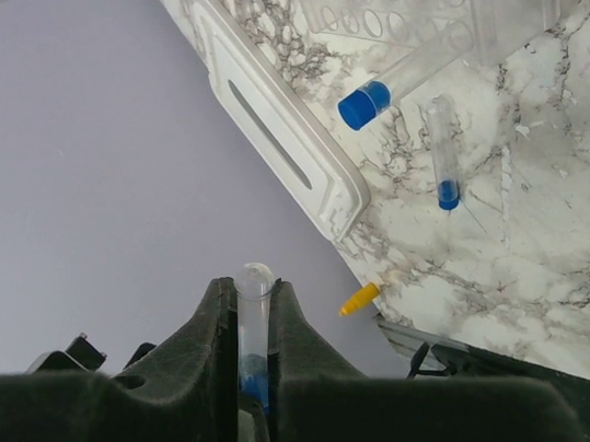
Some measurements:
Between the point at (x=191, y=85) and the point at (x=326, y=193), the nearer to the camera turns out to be the point at (x=326, y=193).
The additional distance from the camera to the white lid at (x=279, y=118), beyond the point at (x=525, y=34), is 0.301 meters.
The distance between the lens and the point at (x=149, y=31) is 0.755 meters.
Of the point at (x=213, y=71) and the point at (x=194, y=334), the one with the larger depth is the point at (x=213, y=71).
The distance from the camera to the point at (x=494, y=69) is 0.230 meters.
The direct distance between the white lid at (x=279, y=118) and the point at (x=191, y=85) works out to 0.312 meters.
